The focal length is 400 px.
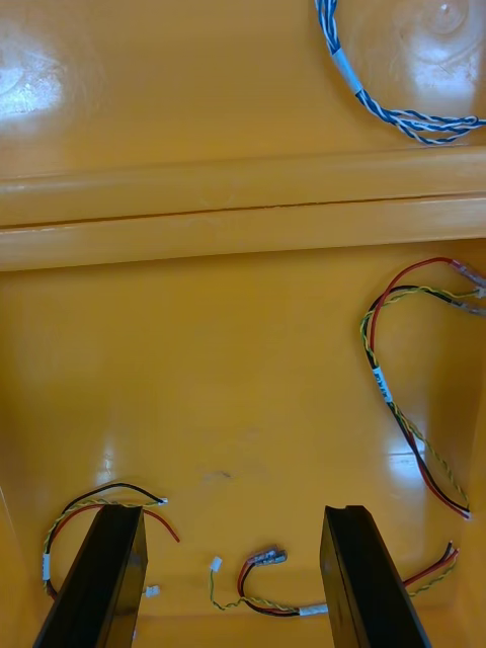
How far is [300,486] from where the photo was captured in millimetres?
251

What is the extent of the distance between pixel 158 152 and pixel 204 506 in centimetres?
21.1

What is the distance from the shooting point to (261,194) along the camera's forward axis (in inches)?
5.39

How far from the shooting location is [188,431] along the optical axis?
0.238 m

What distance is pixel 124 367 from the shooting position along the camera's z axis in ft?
0.740

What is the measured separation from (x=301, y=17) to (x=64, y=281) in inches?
6.59

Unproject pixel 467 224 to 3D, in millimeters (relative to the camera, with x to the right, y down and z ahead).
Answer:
(82, -35, 139)

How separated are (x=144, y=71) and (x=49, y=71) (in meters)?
0.043

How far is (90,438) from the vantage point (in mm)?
240

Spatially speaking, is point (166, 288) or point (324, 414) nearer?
point (166, 288)

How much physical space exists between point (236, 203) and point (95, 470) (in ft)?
0.632

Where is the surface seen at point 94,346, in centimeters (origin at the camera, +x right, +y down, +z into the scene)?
(-7.8, 1.3, 22.1)

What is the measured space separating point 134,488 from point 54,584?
0.103 m

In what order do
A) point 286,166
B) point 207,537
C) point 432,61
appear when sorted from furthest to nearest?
point 207,537 > point 432,61 > point 286,166

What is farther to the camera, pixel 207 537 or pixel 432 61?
pixel 207 537

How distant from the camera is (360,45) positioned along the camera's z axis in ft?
0.575

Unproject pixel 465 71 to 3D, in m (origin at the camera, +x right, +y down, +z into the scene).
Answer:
(0.105, -0.114, 0.179)

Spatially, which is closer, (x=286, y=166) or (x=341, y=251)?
(x=286, y=166)

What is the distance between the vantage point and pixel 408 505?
0.838 ft

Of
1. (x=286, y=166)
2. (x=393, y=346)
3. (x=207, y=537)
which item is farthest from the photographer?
(x=207, y=537)

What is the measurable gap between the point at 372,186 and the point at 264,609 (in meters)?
0.291

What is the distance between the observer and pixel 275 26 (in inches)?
6.82

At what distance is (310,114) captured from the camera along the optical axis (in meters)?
0.185
